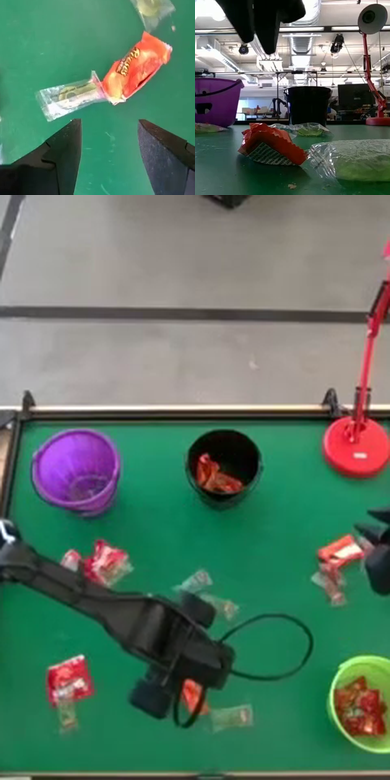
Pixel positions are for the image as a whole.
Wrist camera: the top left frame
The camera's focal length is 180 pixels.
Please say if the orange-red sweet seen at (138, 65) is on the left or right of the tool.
right

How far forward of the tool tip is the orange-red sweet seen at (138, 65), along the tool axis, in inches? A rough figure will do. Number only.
4

